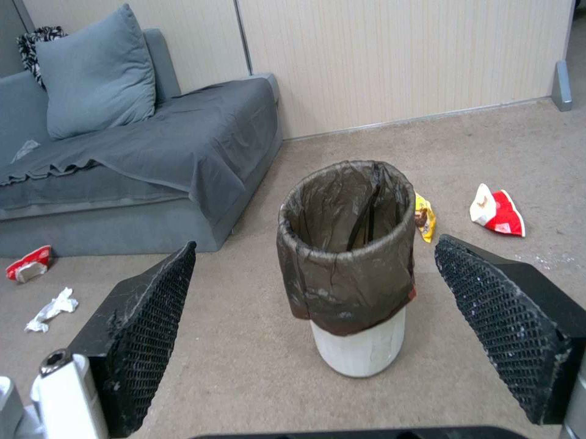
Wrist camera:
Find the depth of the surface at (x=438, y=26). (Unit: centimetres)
123.3 cm.
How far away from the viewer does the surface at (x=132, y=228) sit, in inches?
44.2 in.
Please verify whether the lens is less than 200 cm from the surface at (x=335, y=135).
Yes.
